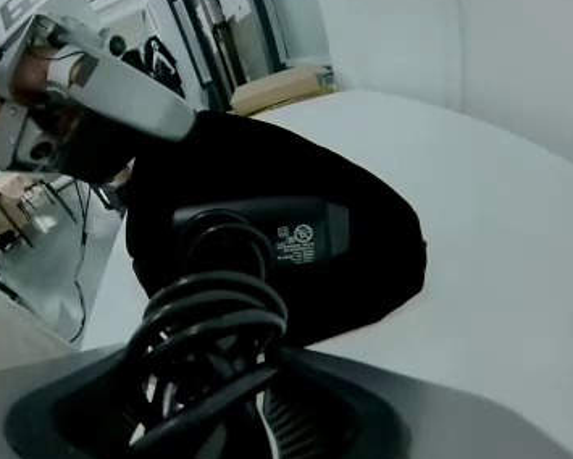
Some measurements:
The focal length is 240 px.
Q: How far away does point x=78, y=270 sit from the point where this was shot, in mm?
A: 1433 mm.
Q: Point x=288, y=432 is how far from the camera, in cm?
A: 7.9 cm.
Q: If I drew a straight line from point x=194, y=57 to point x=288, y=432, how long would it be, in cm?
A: 418.7 cm.
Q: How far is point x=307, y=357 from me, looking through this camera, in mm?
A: 80 mm.
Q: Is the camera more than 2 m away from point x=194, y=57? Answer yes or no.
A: Yes.
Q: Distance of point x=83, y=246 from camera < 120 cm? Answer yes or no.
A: No.
